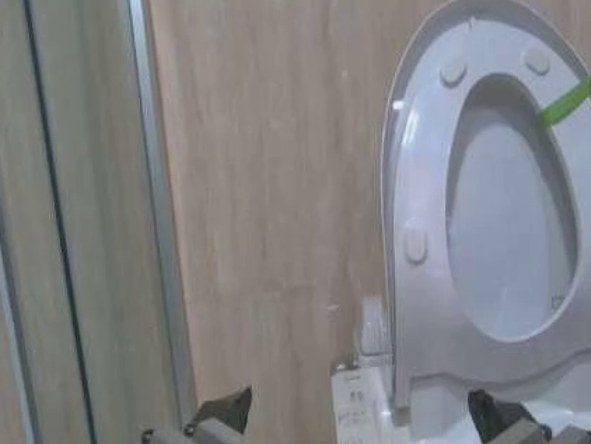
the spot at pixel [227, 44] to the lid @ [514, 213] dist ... 0.626 metres
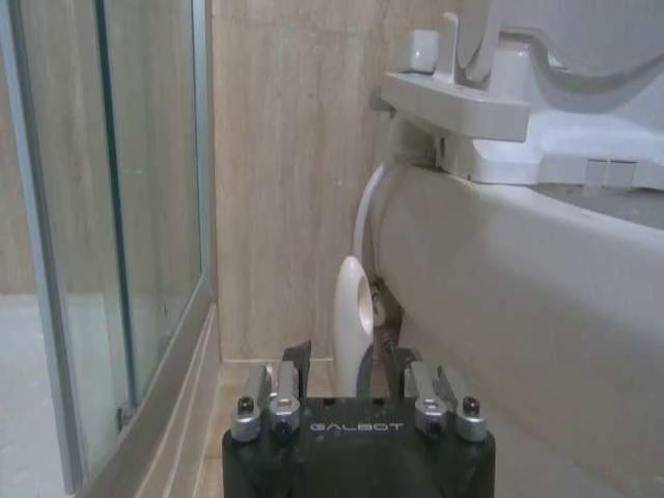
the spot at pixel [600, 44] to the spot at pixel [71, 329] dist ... 0.692 metres
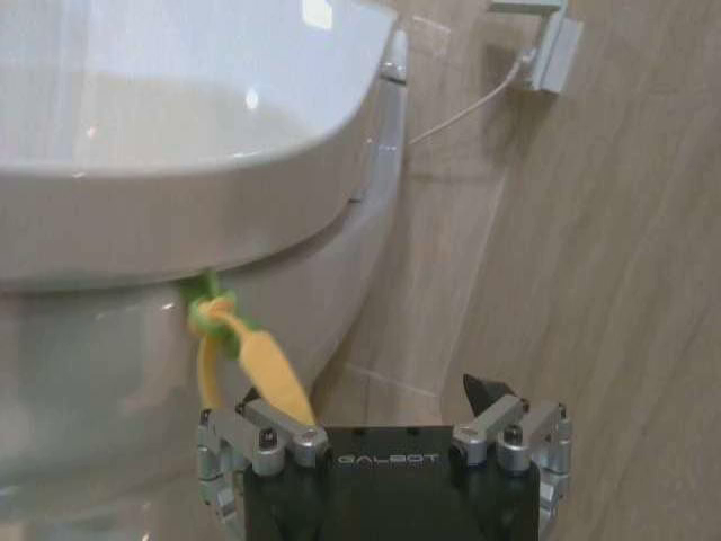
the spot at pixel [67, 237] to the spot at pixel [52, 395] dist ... 0.051 metres
